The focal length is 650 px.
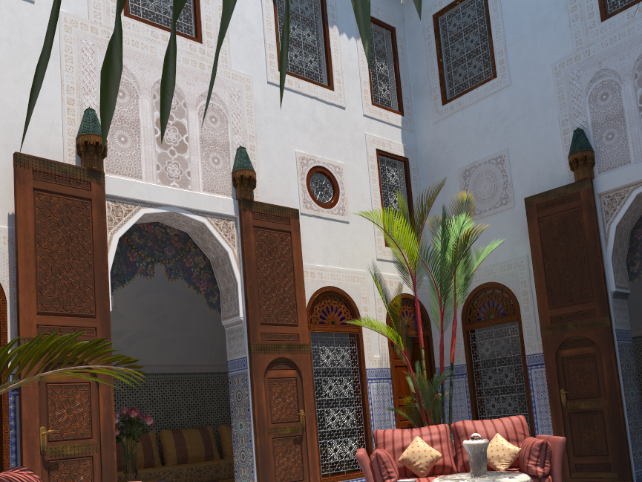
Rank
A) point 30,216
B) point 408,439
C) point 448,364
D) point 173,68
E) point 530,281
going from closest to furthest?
point 173,68 → point 30,216 → point 408,439 → point 530,281 → point 448,364

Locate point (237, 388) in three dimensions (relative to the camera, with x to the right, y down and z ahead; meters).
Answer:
(-0.64, 1.13, 4.91)

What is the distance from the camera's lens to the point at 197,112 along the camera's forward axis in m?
5.18

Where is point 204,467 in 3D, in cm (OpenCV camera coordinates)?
(-115, 220, 613)

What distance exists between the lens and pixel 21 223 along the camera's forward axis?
3.95m

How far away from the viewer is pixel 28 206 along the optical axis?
4014 millimetres

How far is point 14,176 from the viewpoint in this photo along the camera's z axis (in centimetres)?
403

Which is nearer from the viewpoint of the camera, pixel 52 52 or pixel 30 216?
pixel 30 216

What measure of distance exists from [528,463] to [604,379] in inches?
54.0

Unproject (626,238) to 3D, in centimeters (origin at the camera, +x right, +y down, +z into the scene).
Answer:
(247, -1, 533)

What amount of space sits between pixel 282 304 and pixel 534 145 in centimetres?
264

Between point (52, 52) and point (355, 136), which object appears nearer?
point (52, 52)

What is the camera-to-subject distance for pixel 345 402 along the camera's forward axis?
8.42m

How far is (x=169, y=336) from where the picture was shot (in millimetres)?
7034

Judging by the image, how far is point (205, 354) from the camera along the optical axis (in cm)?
726

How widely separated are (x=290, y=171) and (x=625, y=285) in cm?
290

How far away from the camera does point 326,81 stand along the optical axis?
628cm

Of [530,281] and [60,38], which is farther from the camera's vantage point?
[530,281]

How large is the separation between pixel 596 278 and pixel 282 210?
2563 mm

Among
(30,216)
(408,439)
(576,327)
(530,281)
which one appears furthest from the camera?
(530,281)

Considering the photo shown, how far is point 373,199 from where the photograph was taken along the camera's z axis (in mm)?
6262

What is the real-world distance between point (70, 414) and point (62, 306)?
2.19ft

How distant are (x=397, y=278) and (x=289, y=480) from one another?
2.28 meters
